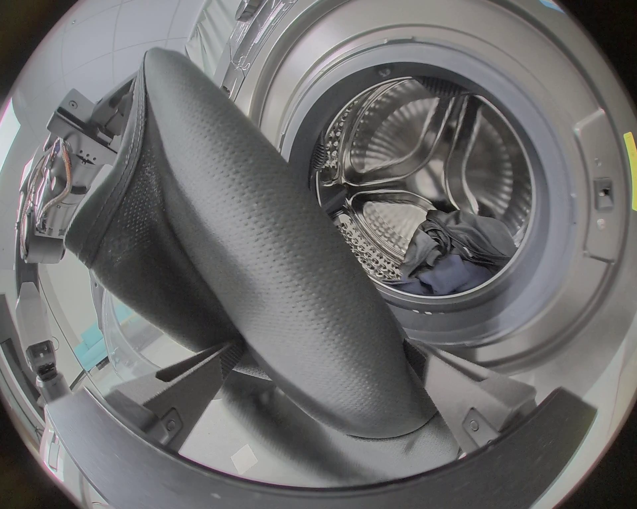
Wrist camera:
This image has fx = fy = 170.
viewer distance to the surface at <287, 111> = 6.4 inches
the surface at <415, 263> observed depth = 10.7 inches
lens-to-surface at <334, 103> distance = 5.6 inches
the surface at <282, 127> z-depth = 7.0 inches
